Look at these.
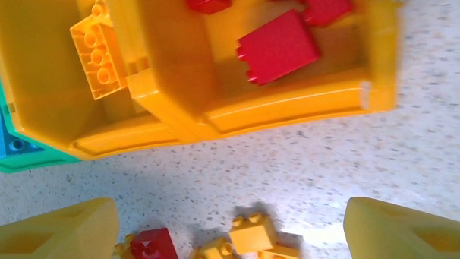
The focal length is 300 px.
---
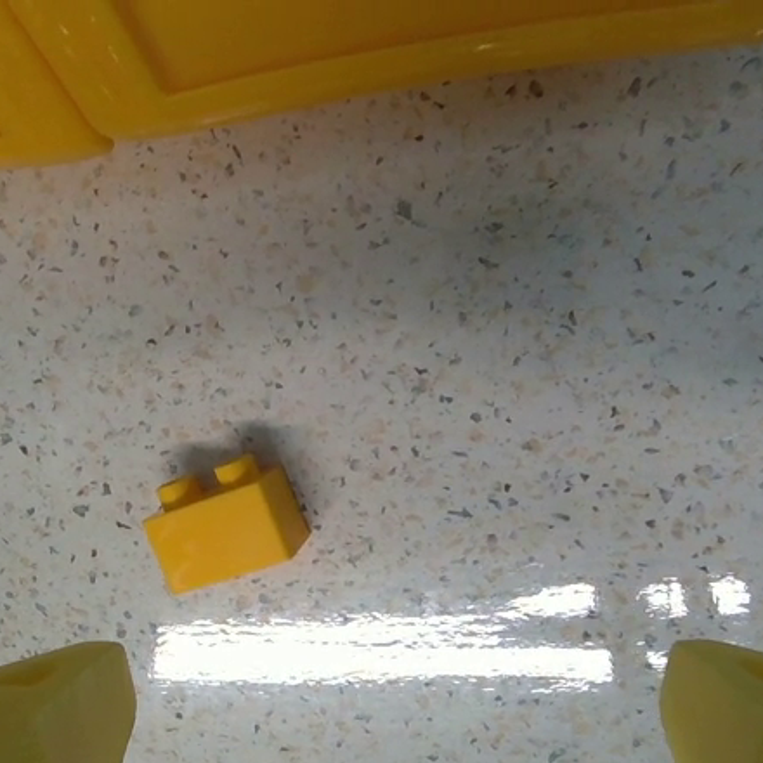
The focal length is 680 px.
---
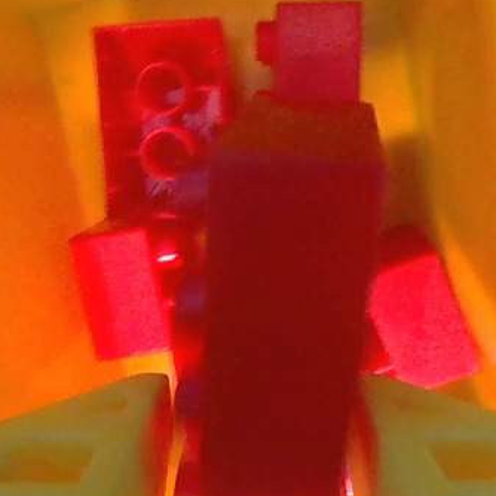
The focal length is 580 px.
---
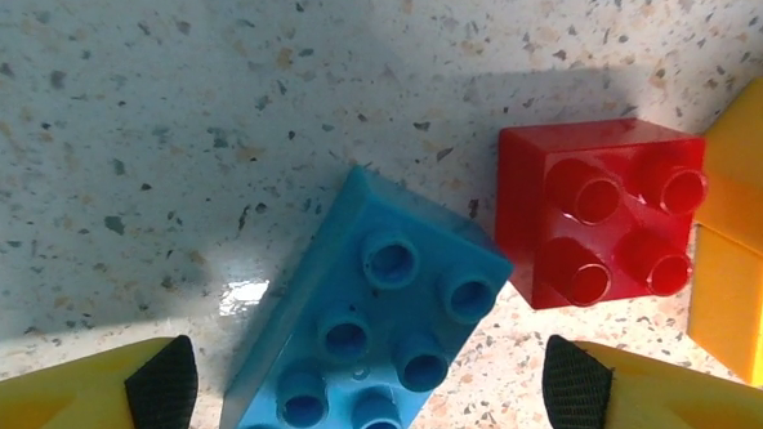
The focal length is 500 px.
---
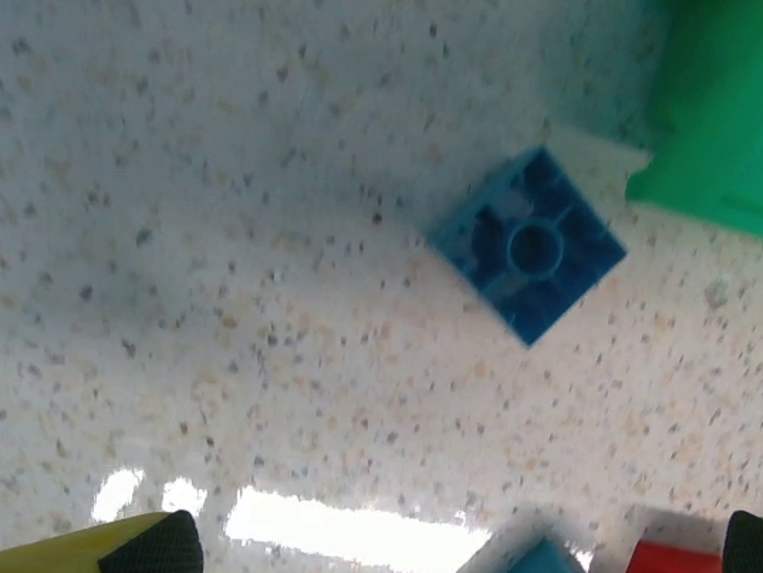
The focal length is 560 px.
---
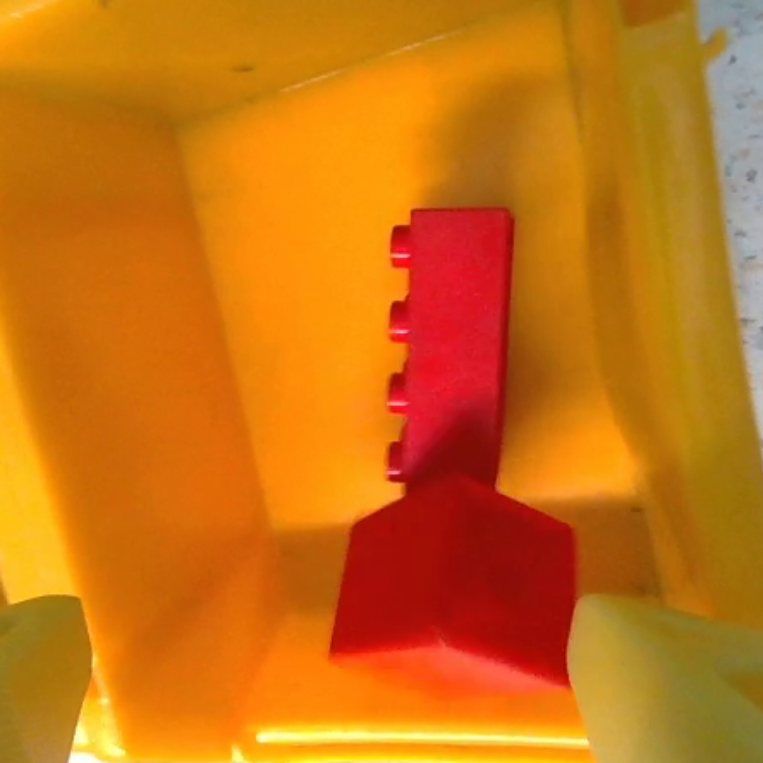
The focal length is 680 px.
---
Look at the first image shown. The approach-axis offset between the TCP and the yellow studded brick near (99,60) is 17 cm.
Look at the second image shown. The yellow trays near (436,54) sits 10 cm from the camera.
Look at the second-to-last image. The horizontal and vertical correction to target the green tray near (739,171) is 5 cm to the right and 5 cm up.
